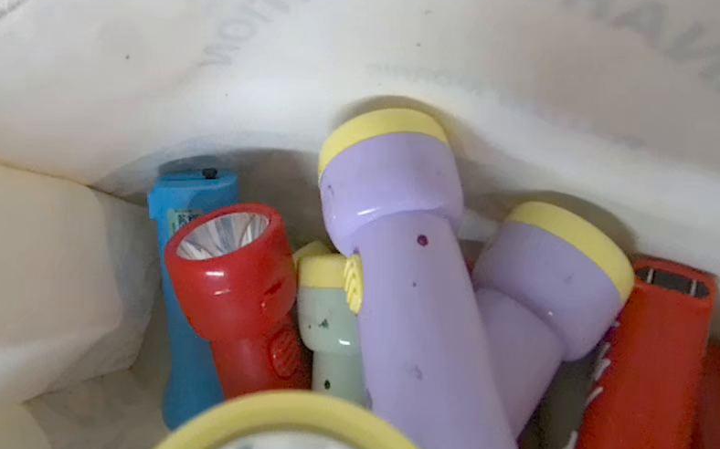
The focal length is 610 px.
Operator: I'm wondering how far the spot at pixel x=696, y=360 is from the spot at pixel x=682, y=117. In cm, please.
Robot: 10
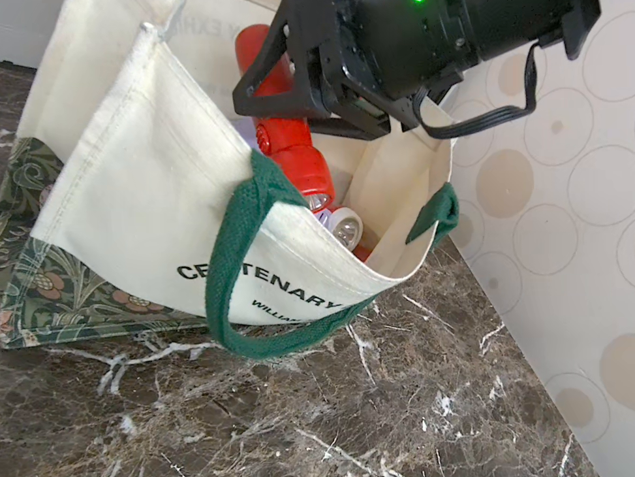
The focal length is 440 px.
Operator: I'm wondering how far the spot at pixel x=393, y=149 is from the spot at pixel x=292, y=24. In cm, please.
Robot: 16
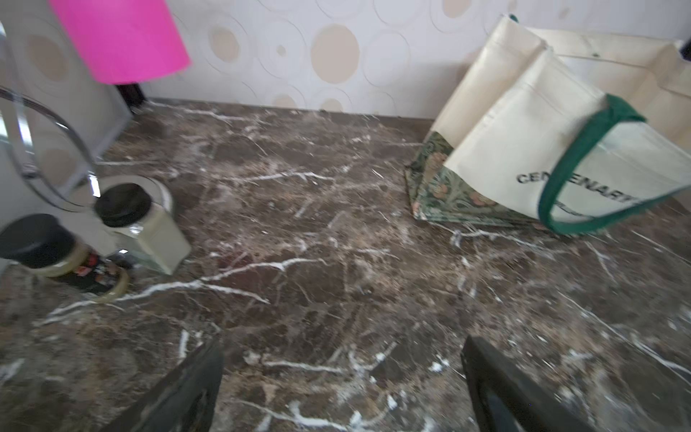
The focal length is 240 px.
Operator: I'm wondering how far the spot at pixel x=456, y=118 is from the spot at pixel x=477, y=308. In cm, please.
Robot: 25
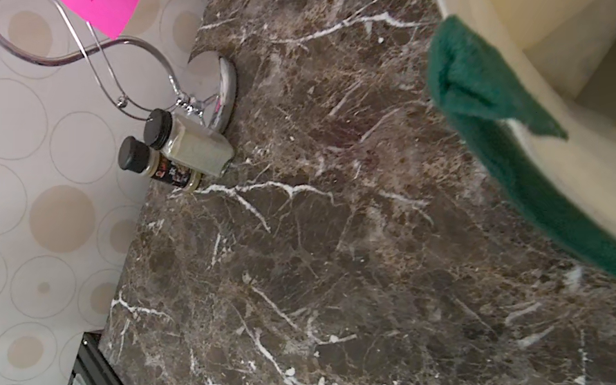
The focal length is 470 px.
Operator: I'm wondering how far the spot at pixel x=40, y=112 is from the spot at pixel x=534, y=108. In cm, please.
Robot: 67
